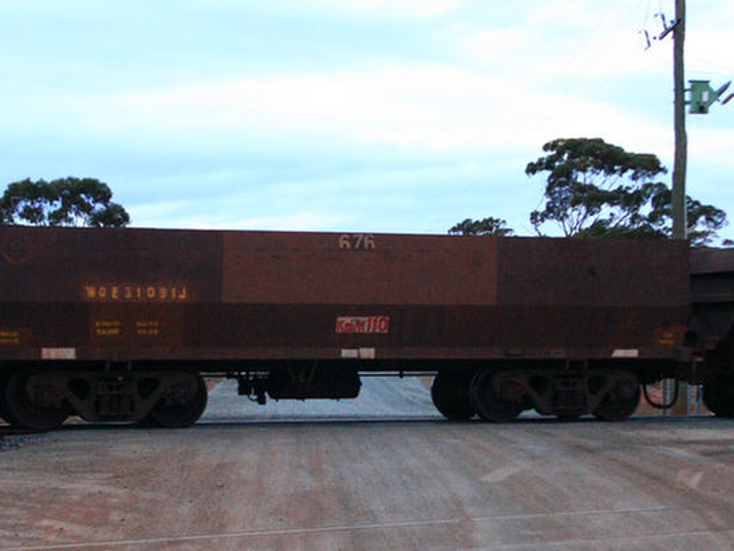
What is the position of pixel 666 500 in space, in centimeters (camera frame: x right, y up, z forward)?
(263, -198, 925)

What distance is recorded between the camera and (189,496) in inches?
366

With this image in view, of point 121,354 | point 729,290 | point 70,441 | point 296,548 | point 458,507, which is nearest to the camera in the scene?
point 296,548

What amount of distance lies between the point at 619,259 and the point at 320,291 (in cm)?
499

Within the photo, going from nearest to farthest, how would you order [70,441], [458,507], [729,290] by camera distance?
1. [458,507]
2. [70,441]
3. [729,290]

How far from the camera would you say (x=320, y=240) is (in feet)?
53.7

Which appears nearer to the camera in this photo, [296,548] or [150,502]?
[296,548]

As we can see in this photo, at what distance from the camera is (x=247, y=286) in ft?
52.5

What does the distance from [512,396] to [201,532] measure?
987 cm

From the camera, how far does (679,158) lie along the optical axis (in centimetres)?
2467

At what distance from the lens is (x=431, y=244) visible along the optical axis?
1671cm

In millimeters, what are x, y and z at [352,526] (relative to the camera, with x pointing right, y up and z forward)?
(-109, -1942, 8143)

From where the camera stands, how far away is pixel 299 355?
16.2 meters

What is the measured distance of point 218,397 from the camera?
33903 millimetres

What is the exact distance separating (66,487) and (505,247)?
30.1ft

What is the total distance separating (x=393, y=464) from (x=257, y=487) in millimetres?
1790

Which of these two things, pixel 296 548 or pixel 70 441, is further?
pixel 70 441

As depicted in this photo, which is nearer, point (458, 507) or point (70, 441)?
point (458, 507)

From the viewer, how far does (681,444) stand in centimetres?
1315

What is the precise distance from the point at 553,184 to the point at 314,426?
3149 cm

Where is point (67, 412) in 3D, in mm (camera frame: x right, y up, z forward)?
(-4488, -2049, 15836)

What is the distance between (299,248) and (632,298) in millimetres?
5497

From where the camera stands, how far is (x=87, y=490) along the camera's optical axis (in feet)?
31.2
